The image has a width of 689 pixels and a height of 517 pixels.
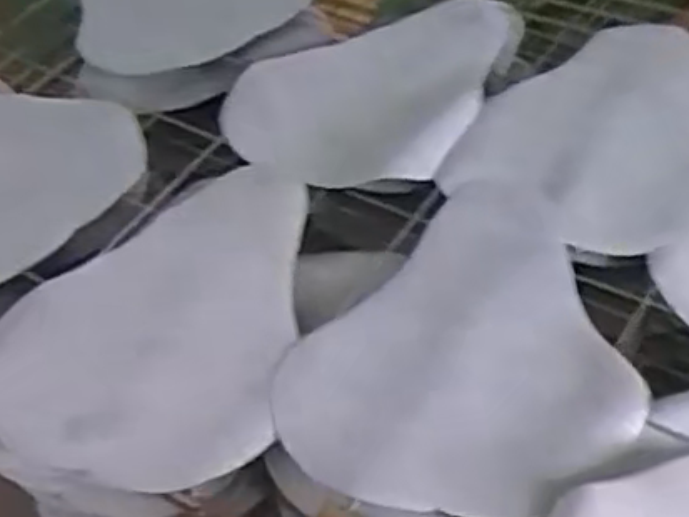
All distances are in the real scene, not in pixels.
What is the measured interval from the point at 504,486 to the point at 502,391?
71 mm

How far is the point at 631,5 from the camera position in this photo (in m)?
1.100

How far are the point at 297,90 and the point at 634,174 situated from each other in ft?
1.124

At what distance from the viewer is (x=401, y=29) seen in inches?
40.95

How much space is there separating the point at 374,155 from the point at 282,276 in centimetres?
16.6

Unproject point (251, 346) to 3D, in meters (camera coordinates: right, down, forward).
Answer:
(-0.070, 0.066, 0.781)

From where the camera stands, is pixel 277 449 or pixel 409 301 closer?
pixel 277 449

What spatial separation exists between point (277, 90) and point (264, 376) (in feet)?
1.129

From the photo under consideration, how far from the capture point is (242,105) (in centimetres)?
98.4

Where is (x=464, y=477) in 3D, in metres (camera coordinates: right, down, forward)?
(0.080, 0.147, 0.678)

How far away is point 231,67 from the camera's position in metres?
1.017

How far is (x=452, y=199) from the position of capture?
2.825 feet

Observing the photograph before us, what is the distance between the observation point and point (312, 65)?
1011mm

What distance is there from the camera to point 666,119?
0.892 m

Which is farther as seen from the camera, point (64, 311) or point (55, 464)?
point (64, 311)

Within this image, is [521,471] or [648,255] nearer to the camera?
[521,471]

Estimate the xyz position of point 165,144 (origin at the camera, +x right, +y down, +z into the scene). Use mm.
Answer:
(-172, -110, 1019)

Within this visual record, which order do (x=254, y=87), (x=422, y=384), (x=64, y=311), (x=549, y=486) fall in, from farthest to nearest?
1. (x=254, y=87)
2. (x=64, y=311)
3. (x=422, y=384)
4. (x=549, y=486)

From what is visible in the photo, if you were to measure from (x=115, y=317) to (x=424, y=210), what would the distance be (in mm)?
262

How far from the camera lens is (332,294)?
0.820m

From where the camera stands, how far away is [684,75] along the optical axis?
3.114 feet

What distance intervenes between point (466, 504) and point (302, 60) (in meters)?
0.514

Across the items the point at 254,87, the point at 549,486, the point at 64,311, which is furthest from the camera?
the point at 254,87
